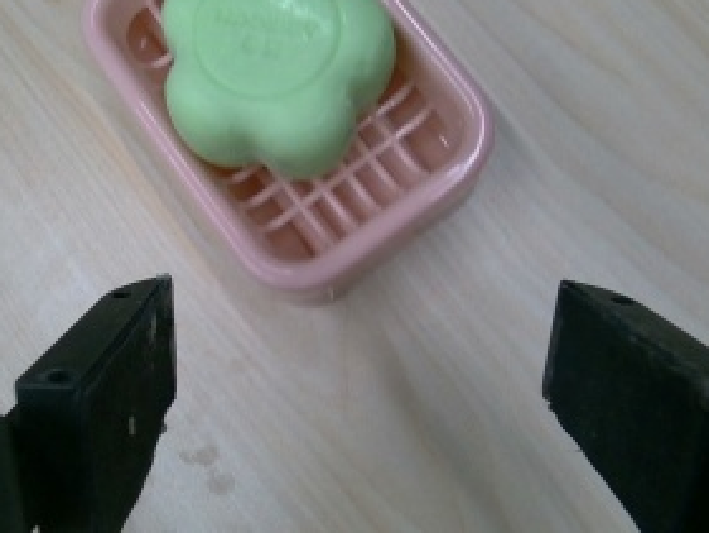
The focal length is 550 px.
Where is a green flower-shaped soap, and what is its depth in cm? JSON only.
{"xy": [278, 66], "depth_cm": 14.1}
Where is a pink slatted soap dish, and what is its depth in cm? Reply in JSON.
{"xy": [379, 226], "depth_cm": 15.3}
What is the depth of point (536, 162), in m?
0.184
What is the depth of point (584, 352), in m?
0.087
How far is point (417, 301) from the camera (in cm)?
18.2
